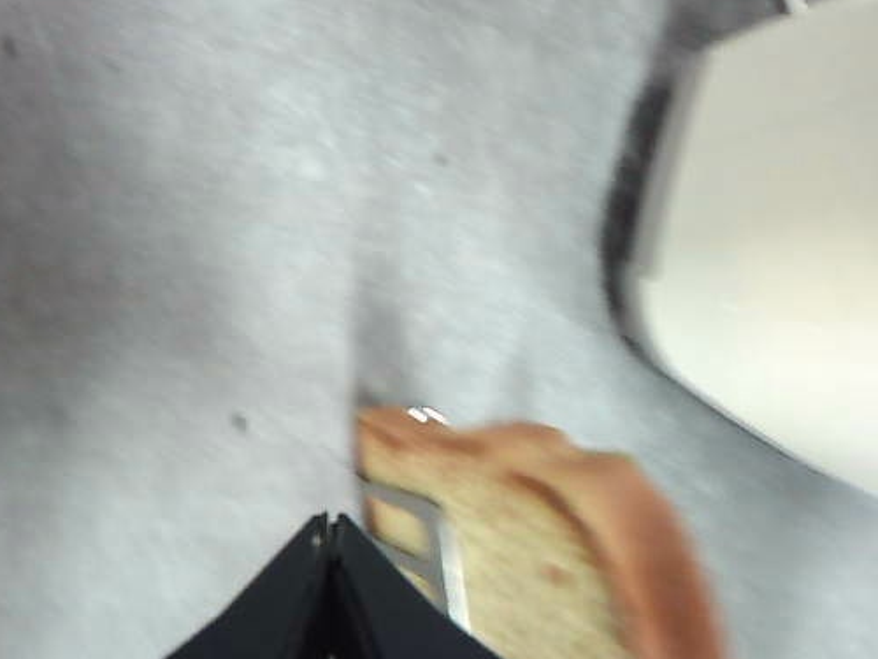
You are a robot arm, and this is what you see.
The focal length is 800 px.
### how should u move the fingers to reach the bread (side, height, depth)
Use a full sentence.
The gripper-frame move from the fingertips to the bread is 4.7cm to the right, 1.8cm down and 2.4cm forward.

